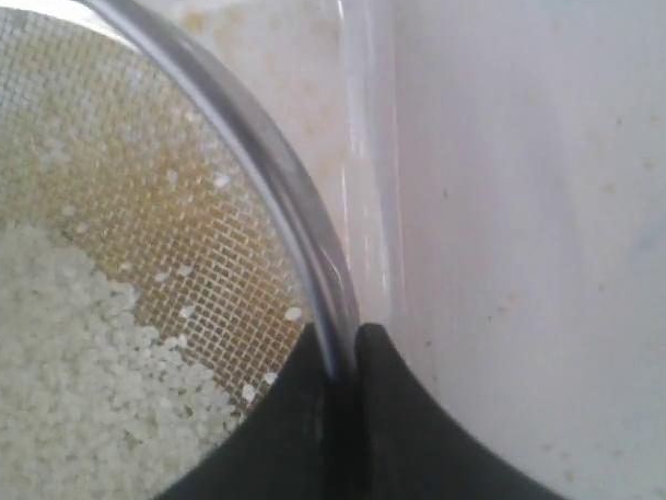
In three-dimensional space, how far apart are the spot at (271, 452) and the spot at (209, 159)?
Around 3 in, point to point.
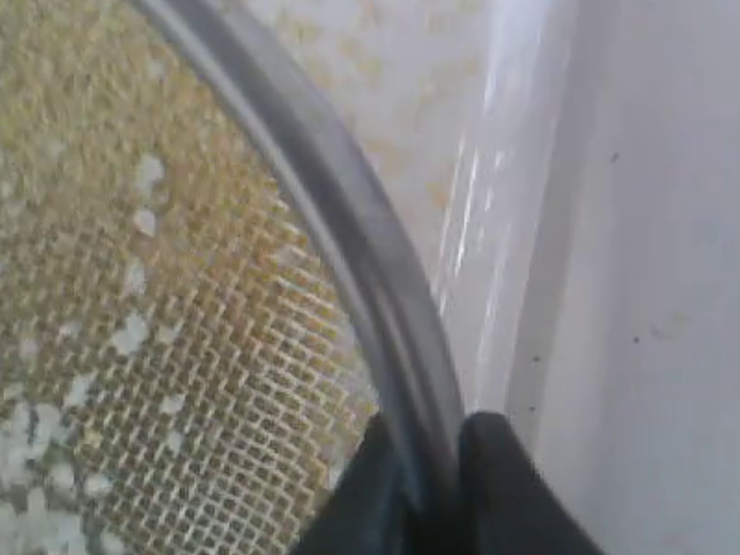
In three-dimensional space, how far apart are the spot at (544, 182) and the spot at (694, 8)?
Around 2 in, point to point.
